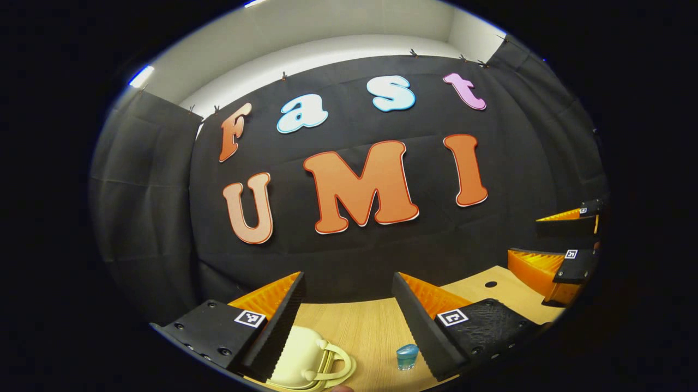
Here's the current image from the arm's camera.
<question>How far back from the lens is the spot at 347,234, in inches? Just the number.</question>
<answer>23.5</answer>
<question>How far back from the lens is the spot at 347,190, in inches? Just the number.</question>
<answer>23.0</answer>
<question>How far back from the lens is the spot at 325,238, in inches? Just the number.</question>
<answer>24.1</answer>
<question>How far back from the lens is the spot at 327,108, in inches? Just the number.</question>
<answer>25.4</answer>
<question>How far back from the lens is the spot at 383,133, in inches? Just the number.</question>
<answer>22.4</answer>
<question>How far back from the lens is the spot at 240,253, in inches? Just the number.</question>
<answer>26.9</answer>
